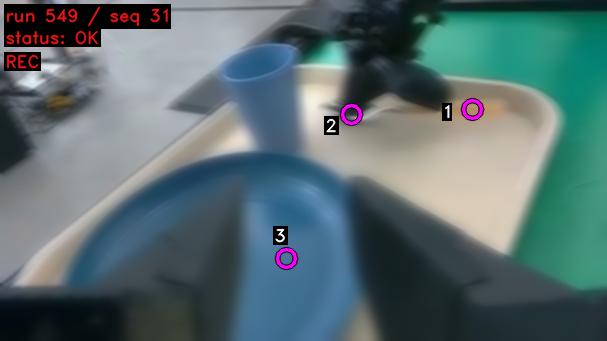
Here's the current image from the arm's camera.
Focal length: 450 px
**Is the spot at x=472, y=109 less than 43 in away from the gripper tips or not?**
Yes

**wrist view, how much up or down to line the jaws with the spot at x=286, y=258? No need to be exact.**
Down: 7 in

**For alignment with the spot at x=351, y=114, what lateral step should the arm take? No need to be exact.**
Right: 4 in

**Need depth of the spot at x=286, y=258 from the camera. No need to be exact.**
14 in

